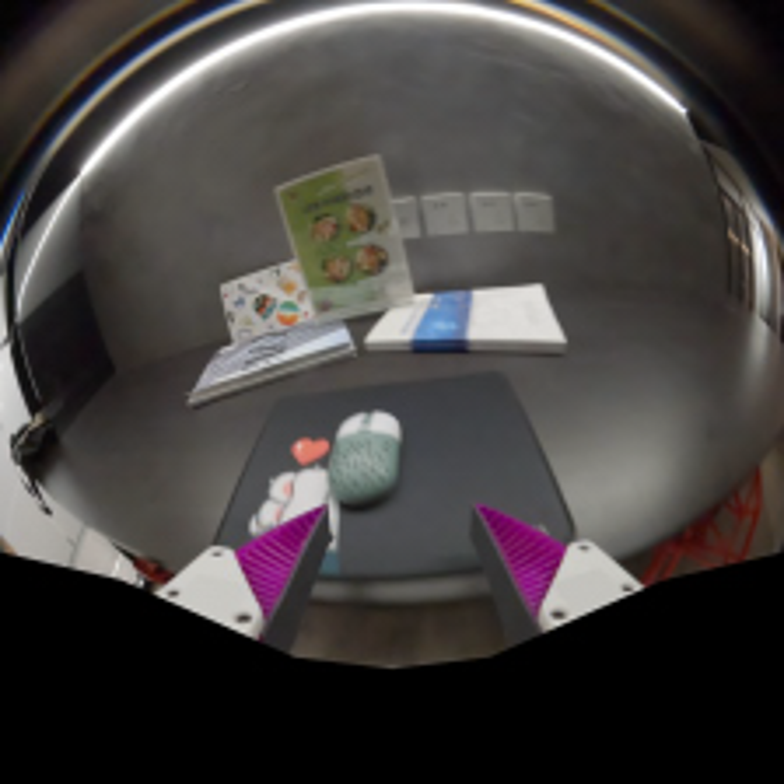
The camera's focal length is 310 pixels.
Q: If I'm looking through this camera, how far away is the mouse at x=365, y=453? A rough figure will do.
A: 25 cm
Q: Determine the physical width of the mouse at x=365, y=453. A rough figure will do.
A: 6 cm
